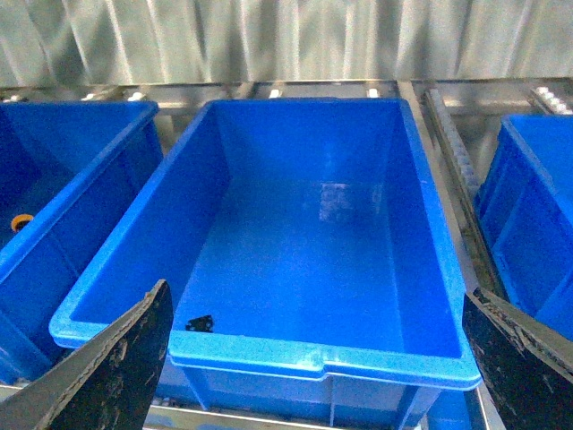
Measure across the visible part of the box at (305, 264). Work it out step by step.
True size ≈ 36.1 cm
Endpoints: (90, 264), (458, 264)
Size in pixels = 458 - 90 = 368 px
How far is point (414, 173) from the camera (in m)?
0.493
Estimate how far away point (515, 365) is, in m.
0.078
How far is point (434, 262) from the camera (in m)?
0.355
